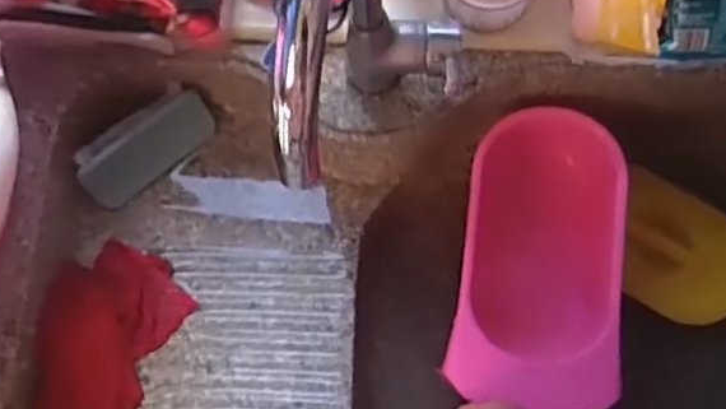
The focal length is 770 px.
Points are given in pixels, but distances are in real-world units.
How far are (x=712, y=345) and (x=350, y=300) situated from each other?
15.24 inches

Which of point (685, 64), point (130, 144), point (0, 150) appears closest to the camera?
point (0, 150)

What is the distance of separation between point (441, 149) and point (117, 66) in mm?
328

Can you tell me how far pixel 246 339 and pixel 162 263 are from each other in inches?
4.51

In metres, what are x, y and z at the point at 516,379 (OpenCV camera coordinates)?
(0.140, 0.159, 0.706)

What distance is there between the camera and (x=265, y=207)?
2.553 feet

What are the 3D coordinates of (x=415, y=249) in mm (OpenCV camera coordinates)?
(57, 47, 831)

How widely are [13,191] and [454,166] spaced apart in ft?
1.397

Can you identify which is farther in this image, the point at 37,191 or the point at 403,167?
the point at 403,167

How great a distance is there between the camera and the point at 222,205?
0.792 m

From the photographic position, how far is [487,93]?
28.41 inches

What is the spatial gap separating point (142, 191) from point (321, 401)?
0.278 meters

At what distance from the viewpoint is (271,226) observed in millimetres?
772

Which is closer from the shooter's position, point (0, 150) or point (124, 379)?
point (0, 150)

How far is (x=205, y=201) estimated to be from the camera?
0.791m

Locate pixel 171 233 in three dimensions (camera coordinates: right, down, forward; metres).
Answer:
(-0.189, 0.028, 0.772)

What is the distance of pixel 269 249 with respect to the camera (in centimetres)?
76.2

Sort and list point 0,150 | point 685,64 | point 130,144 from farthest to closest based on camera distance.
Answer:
point 130,144 → point 685,64 → point 0,150

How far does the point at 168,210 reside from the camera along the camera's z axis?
78.8 cm

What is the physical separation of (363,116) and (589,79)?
0.219 meters

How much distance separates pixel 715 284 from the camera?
2.638 feet

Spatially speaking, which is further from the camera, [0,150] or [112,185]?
[112,185]

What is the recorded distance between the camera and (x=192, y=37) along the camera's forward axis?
2.253ft
